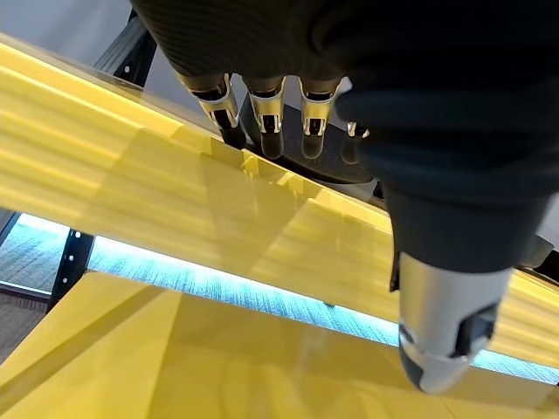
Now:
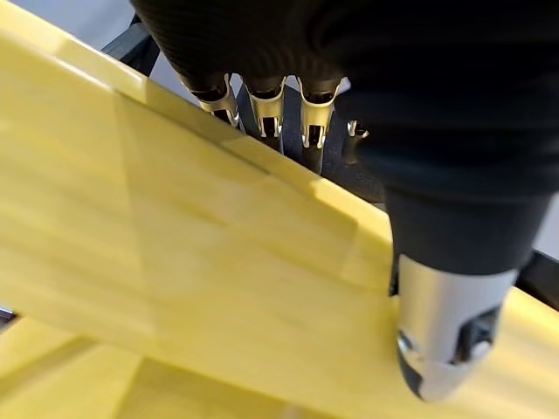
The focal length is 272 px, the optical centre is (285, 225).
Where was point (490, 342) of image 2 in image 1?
on the gripper
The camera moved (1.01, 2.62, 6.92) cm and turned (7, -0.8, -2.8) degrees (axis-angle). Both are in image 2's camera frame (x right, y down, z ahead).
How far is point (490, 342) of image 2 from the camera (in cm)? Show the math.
Match in image 1: it moves with the camera, so can't triangulate
Depth ≈ 8.0 cm
